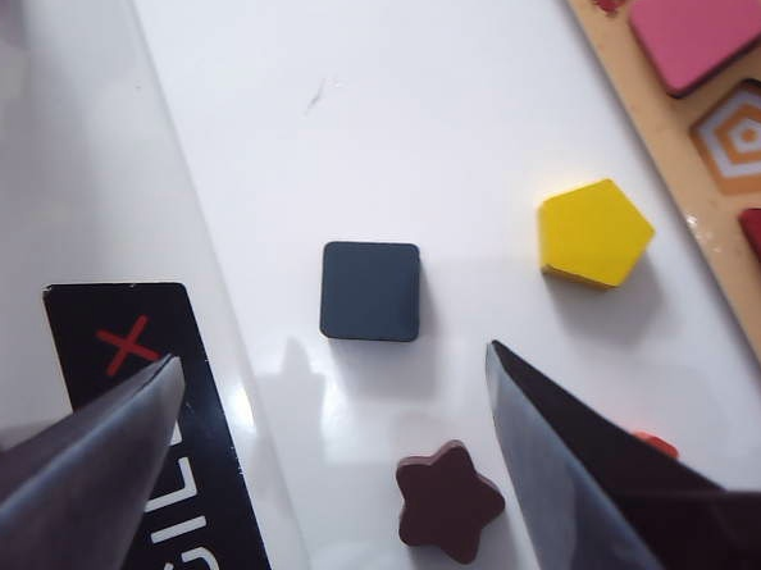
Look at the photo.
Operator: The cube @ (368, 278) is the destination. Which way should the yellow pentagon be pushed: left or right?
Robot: left
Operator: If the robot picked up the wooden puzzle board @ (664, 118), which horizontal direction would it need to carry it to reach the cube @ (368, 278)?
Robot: left
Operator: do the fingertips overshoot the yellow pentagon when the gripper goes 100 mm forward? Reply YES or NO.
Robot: YES
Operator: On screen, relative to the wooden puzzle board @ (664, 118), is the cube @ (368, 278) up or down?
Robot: down
